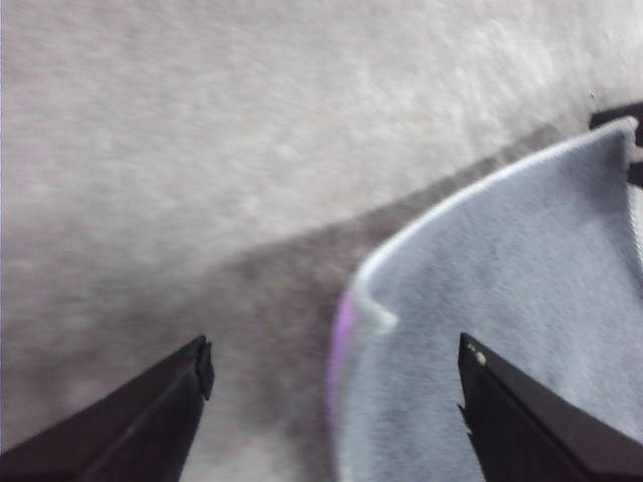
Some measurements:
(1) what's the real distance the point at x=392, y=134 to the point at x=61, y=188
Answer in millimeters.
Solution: 119mm
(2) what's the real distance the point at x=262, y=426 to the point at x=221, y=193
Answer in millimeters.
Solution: 73mm
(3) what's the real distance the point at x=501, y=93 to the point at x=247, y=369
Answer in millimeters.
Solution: 181mm
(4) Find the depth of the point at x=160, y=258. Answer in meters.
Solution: 0.132m
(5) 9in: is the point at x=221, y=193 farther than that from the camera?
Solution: no
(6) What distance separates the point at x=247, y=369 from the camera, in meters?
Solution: 0.139m
